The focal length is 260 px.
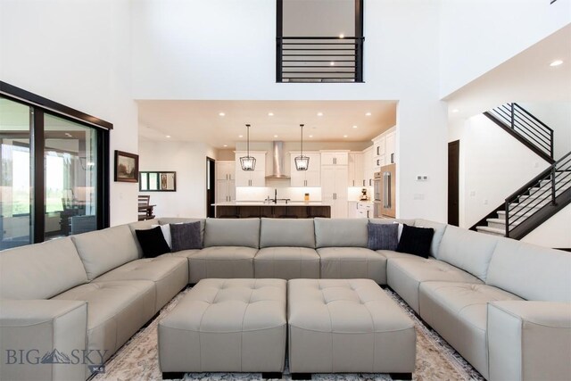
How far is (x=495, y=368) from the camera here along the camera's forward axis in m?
1.50

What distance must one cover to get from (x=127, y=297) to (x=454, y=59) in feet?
18.1

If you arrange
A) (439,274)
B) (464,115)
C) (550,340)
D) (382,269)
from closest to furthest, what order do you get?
(550,340) < (439,274) < (382,269) < (464,115)

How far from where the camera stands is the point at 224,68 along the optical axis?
183 inches

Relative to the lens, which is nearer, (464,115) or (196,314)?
(196,314)

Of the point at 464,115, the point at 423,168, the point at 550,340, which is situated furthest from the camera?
the point at 464,115

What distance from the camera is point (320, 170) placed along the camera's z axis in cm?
842

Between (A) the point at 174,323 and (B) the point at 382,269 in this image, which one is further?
(B) the point at 382,269

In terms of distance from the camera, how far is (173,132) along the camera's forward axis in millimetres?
7391

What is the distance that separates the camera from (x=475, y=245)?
2555 mm

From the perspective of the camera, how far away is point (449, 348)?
6.70 ft

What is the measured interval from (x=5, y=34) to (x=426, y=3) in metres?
6.00

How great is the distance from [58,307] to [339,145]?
8.33m

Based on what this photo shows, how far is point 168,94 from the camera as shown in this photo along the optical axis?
4.66 m

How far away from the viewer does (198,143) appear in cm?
883

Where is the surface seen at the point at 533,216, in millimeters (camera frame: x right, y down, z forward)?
(4840, 506, 5020)

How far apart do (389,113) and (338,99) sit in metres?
1.55

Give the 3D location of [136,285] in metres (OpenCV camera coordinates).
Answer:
(-1.29, 0.83, 2.22)

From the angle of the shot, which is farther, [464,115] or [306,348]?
[464,115]

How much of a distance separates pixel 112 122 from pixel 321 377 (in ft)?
15.2

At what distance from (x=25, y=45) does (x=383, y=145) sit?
6046mm

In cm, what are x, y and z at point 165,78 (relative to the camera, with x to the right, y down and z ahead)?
(-217, -204, 465)

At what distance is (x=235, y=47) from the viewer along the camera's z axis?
467cm
